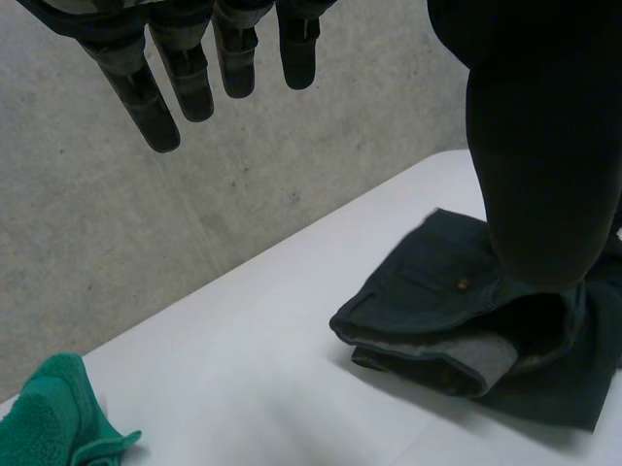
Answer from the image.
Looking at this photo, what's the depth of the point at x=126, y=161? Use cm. 65.0 cm
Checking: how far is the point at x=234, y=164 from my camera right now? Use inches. 29.4 in
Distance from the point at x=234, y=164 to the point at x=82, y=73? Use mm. 285 mm
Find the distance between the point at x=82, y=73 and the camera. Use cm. 60.0 cm
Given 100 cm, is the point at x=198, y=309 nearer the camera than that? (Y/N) Y
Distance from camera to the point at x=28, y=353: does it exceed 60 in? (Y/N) N
